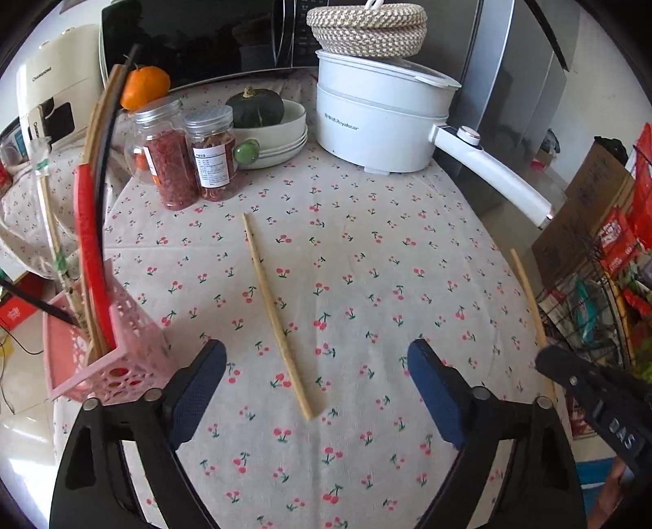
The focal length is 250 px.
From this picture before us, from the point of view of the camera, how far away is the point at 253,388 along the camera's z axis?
7.31 inches

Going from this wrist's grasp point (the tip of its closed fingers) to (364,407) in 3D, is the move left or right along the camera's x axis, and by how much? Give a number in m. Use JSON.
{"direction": "right", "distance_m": 0.038}

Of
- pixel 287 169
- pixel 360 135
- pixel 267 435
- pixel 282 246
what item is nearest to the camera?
pixel 267 435

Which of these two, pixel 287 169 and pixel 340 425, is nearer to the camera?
pixel 340 425

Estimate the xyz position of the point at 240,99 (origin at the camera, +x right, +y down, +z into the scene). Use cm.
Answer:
(-11.7, -26.3, 29.4)

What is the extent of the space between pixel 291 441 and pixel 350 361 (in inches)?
3.32

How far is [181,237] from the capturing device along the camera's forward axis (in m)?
0.269

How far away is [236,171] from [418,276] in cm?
26.1

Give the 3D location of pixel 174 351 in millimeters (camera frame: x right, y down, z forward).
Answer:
(-132, 70, 194)

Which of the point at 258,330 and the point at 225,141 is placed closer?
the point at 258,330

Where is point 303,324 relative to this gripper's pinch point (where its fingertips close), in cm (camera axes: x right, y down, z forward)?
(-1.3, 1.0, 9.3)

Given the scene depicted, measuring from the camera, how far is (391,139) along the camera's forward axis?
1.019ft

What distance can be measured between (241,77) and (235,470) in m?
0.654

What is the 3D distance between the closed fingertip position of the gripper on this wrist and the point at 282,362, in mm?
86

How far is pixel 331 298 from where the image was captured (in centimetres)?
24.2

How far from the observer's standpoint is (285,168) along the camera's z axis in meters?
0.361

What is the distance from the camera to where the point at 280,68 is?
0.393 meters

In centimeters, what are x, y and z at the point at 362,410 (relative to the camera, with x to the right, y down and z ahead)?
(3.6, 11.1, 18.1)

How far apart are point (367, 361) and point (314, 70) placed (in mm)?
652

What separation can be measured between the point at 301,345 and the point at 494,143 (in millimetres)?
654

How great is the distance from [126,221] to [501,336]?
511 mm

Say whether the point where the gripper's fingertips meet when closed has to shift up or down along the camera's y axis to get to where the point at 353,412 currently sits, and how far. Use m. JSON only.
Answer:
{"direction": "down", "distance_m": 0.077}

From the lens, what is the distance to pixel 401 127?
0.958 feet

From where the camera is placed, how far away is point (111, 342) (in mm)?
110

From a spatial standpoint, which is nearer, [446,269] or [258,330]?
[258,330]

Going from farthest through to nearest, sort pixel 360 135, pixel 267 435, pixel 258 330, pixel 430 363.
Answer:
1. pixel 360 135
2. pixel 258 330
3. pixel 267 435
4. pixel 430 363

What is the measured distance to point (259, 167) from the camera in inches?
13.45
